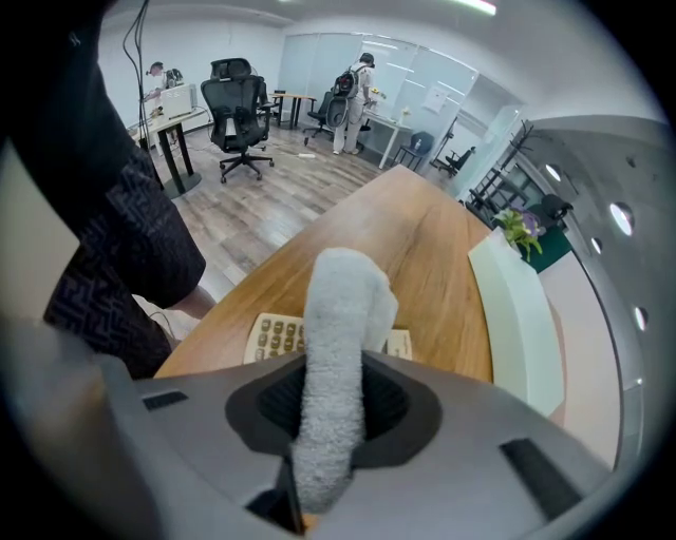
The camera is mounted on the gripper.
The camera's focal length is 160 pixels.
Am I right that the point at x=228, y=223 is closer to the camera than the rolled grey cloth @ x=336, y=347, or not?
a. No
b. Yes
a
